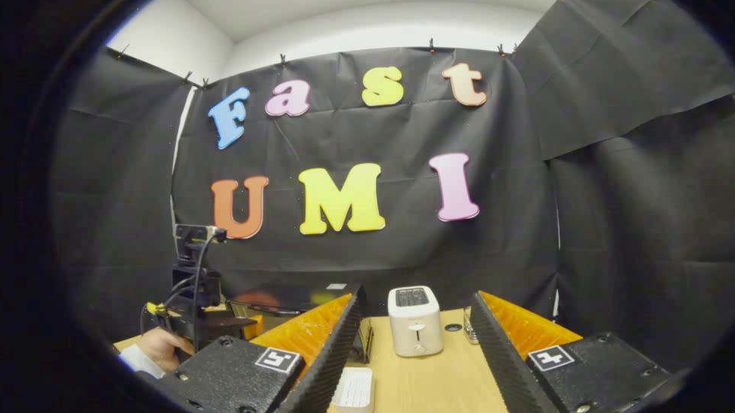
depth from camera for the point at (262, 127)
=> Roughly 1059 mm
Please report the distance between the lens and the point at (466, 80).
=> Roughly 945 mm
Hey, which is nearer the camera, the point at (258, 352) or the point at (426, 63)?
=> The point at (258, 352)
